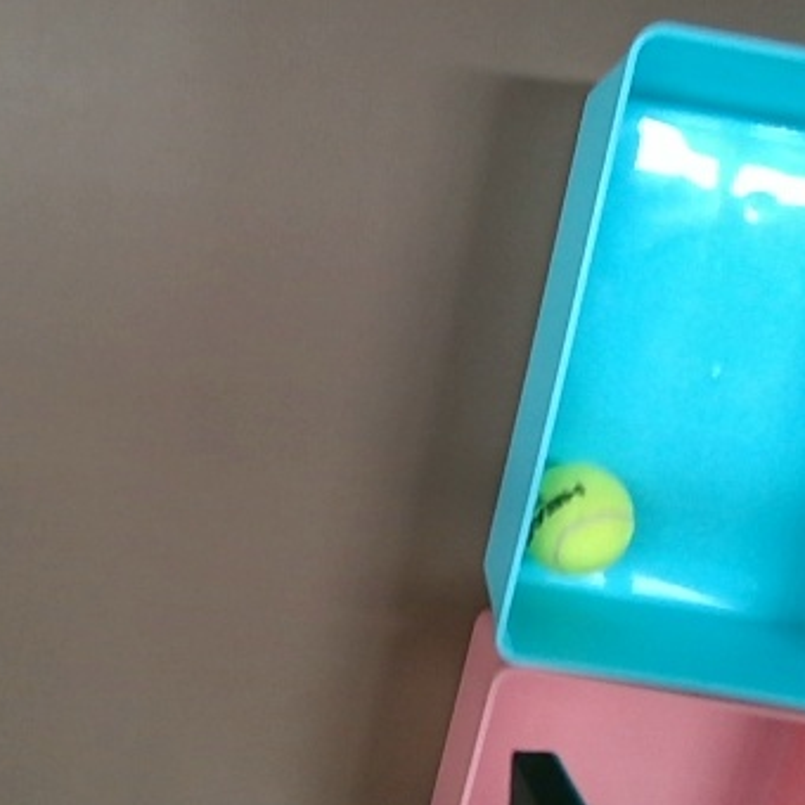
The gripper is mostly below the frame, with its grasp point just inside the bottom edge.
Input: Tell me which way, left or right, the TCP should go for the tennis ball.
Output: right
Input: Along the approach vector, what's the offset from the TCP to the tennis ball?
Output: about 34.4 centimetres
